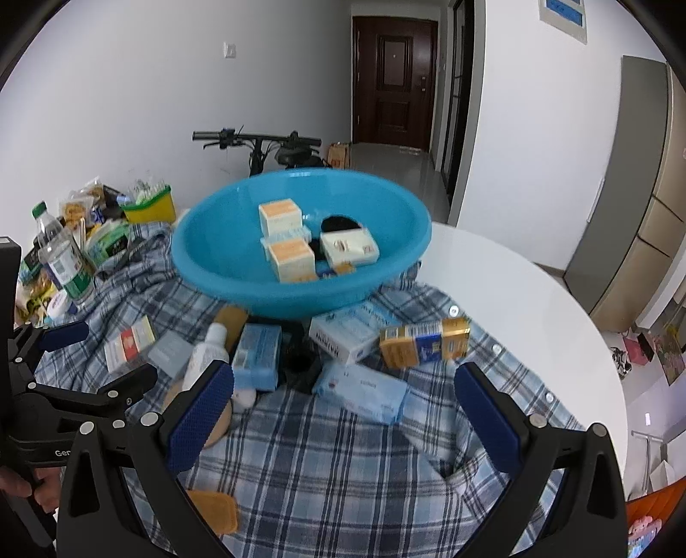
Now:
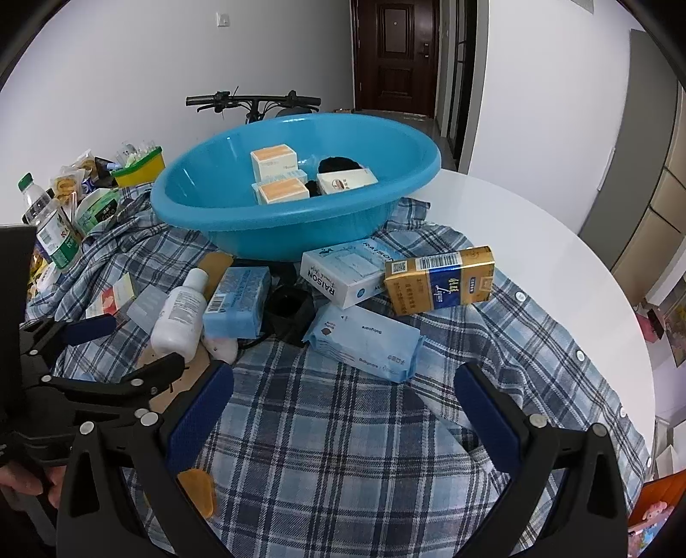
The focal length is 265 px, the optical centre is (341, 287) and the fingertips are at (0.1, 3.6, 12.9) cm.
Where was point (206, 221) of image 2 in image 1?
[226, 290]
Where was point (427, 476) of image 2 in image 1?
[411, 496]
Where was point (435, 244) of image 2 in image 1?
[424, 304]
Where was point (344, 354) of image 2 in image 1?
[346, 403]
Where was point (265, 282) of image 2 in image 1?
[280, 341]
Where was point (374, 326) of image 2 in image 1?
[370, 380]
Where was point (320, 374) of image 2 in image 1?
[325, 417]
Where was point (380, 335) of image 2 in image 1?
[374, 388]
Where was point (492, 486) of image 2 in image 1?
[464, 505]
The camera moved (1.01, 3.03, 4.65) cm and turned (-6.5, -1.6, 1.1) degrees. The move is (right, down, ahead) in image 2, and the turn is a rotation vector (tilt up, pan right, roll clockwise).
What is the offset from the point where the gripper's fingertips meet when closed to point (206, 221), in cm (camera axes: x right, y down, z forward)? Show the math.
Same point in image 1: (226, 290)
Lens distortion: too large to triangulate
Depth ~ 17.0 cm
Right of the camera ~ -9.8 cm
Down from the camera ~ -4.8 cm
From the fingertips = (right, down, depth) - fingertips = (-9.8, -4.8, 17.0) - (0.1, 3.6, 12.9) = (-9.9, -8.4, 4.1) cm
Between the fingers? no
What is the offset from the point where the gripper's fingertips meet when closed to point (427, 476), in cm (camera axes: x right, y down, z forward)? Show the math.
Same point in image 1: (411, 496)
Lens distortion: too large to triangulate
Depth ~ 13.4 cm
Right of the camera ~ 5.6 cm
Down from the camera ~ 12.4 cm
From the fingertips = (right, down, depth) - fingertips = (5.6, 12.4, 13.4) - (0.1, 3.6, 12.9) = (5.5, 8.8, 0.5) cm
Between the fingers? no
